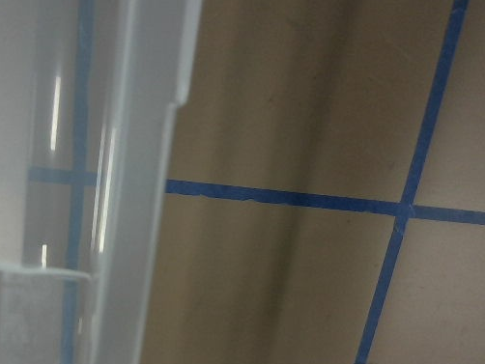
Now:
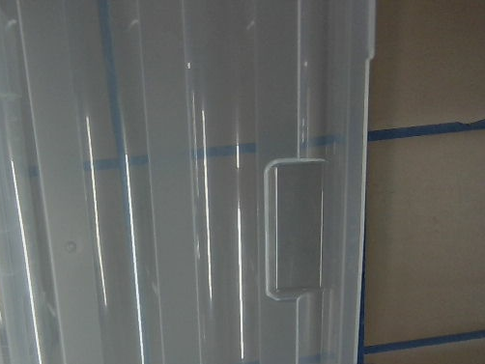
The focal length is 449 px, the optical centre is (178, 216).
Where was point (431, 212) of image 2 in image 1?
[462, 321]
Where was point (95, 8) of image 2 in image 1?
out of view
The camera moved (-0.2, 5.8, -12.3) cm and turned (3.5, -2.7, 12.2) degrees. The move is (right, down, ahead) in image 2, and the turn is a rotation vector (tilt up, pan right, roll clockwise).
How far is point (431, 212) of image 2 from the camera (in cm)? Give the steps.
Same point in image 1: (462, 321)
Lens distortion: small
Without the rotation = (462, 321) rotated by (-3.5, 2.7, -12.2) degrees = (516, 286)
Disparity in x = 516 - 431 = 85 px
Pixels from centre = 516 - 178 = 338 px
Depth = (focal length · move right - pixels from centre · move ahead) / disparity = (449 · (-0.2) - 338 · (-12.3)) / 85 = (-89.8 - (-4157.4)) / 85 = 4067.6 / 85 = 47.9 cm
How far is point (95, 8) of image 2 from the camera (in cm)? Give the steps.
Same point in image 1: out of view, so can't triangulate
Depth ≈ 39.8 cm
